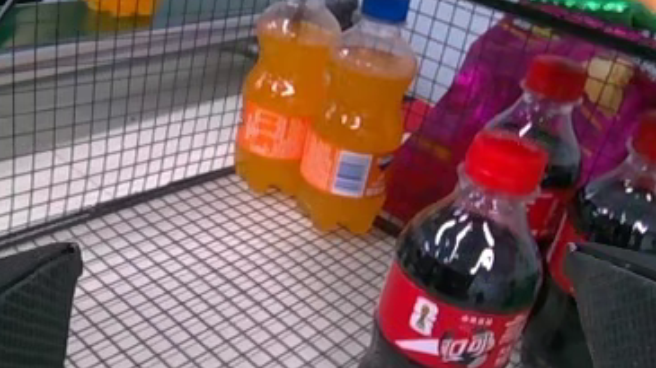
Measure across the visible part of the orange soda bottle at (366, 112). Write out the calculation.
True size ≈ 4.9 cm
Endpoints: (327, 102), (401, 122)
Size in the image = √((401 - 327)² + (122 - 102)²) = 77 px
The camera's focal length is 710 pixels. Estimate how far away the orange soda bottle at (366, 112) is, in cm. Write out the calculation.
Depth = focal length · true size / size in the image = 710 · 4.9 / 77 = 45.2 cm
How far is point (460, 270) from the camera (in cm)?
27.5
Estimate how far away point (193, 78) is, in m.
0.666
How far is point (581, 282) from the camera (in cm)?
9.7
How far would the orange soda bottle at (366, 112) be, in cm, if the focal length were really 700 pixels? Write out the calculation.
Depth = focal length · true size / size in the image = 700 · 4.9 / 77 = 44.5 cm
